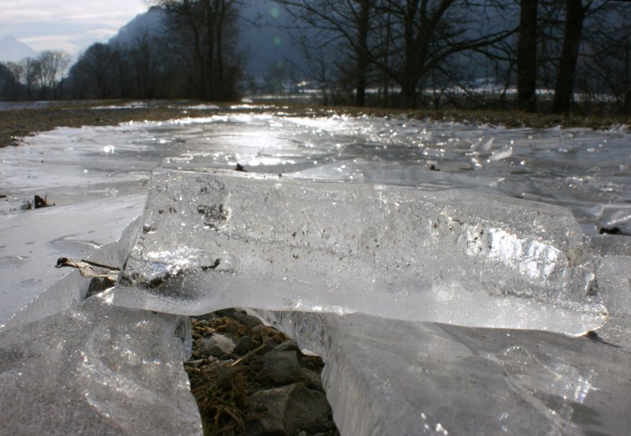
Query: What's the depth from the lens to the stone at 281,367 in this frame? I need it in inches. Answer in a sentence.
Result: Measured from the camera, the stone at 281,367 is 24.7 inches away.
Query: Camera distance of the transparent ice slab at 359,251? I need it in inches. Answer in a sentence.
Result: Seen from the camera, the transparent ice slab at 359,251 lies at a depth of 25.0 inches.
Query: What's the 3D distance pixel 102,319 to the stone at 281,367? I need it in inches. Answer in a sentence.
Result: Going straight from pixel 102,319 to the stone at 281,367 covers 6.3 inches.
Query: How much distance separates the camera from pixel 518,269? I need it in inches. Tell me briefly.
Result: Along the camera's viewing axis, pixel 518,269 is 25.0 inches out.
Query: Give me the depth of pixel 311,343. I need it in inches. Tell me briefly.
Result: The camera sees pixel 311,343 at a depth of 24.7 inches.
